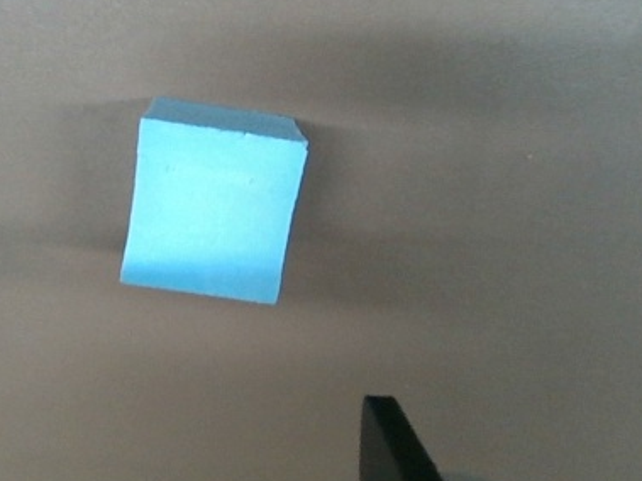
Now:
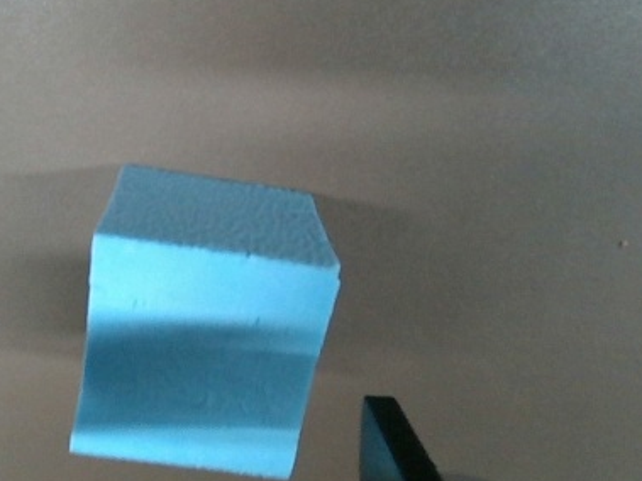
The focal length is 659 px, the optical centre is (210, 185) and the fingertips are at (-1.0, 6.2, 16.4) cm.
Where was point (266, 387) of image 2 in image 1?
[258, 230]
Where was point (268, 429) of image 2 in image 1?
[259, 263]
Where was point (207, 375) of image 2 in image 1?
[217, 220]
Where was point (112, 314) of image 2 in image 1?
[152, 174]
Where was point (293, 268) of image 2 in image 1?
[275, 141]
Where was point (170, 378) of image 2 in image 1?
[192, 221]
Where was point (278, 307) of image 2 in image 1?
[265, 170]
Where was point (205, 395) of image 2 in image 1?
[216, 235]
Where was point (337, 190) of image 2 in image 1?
[312, 116]
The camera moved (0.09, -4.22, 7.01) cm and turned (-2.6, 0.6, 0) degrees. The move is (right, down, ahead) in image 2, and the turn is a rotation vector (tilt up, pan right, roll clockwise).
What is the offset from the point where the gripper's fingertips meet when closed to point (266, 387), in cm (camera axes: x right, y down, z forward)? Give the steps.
Same point in image 1: (258, 230)
Lens distortion: small
Corrected for the turn = (258, 230) rotated by (2.6, -0.6, 0) degrees = (251, 200)
Shift in y = 200 - 387 = -187 px
Pixels from centre = 200 - 185 = 15 px
Depth = (focal length * move down - pixels from centre * move ahead) / shift = (659 * (-4.22) - 15 * 7.01) / (-187) = (-2780.98 - 105.15) / (-187) = -2886.13 / (-187) = 15.4 cm
Right of the camera = (x - centre x) * depth / focal length = (266 - 210) * 15.4 / 659 = 1.3 cm
Down from the camera = (y - centre y) * depth / focal length = (387 - 185) * 15.4 / 659 = 4.7 cm
Offset = (right, down, depth) - fingertips = (1.3, 4.7, 15.4) - (-1.0, 6.2, 16.4) = (2.3, -1.5, -1.0) cm
Is that point where the fingertips would close? maybe
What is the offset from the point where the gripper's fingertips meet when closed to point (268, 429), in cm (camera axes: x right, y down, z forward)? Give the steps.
Same point in image 1: (259, 263)
Lens distortion: small
Corrected for the turn = (259, 263) rotated by (2.6, -0.6, 0) degrees = (252, 233)
Shift in y = 233 - 429 = -196 px
Pixels from centre = 233 - 185 = 48 px
Depth = (focal length * move down - pixels from centre * move ahead) / shift = (659 * (-4.22) - 48 * 7.01) / (-196) = (-2780.98 - 336.48) / (-196) = -3117.46 / (-196) = 15.9 cm
Right of the camera = (x - centre x) * depth / focal length = (268 - 210) * 15.9 / 659 = 1.4 cm
Down from the camera = (y - centre y) * depth / focal length = (429 - 185) * 15.9 / 659 = 5.9 cm
Offset = (right, down, depth) - fingertips = (1.4, 5.9, 15.9) - (-1.0, 6.2, 16.4) = (2.4, -0.3, -0.5) cm
Is that point where the fingertips would close? maybe
